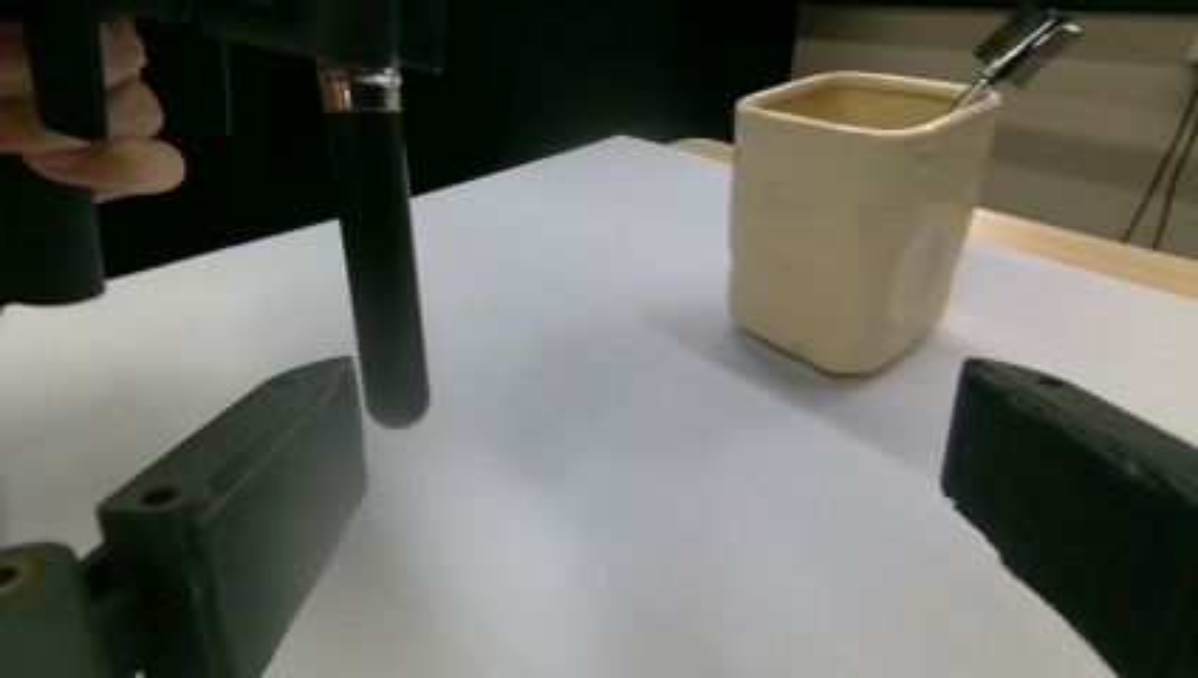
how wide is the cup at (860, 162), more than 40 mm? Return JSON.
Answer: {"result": true}
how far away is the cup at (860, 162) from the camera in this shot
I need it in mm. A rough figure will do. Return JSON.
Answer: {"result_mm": 211}
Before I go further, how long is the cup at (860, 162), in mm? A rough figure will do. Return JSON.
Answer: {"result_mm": 134}
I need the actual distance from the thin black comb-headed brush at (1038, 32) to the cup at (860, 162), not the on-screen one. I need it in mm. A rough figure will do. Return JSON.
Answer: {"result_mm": 84}
